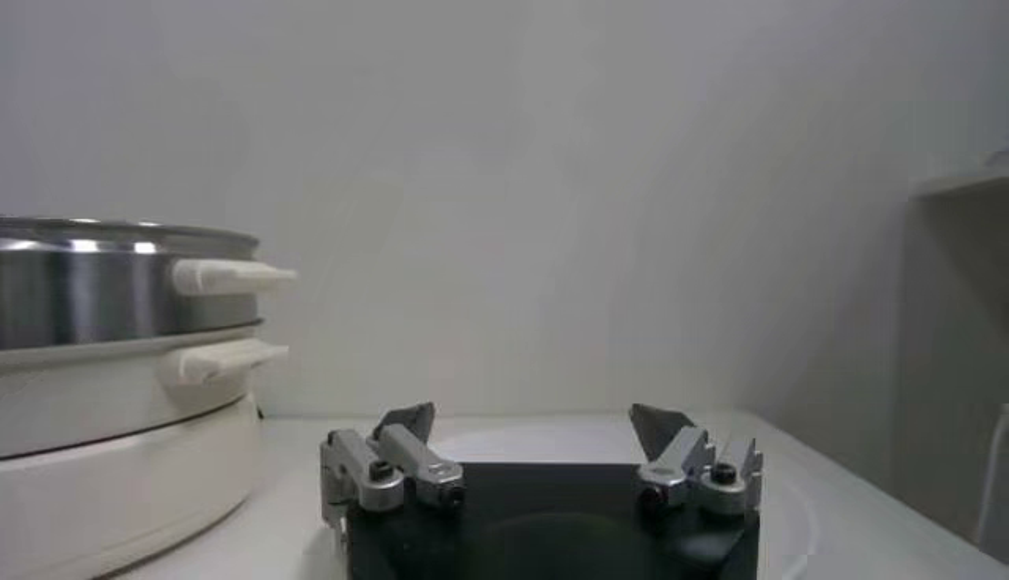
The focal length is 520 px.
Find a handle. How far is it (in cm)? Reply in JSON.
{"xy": [201, 276], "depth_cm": 34.1}
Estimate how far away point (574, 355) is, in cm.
71.4
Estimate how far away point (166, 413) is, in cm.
34.3
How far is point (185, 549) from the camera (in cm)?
35.2
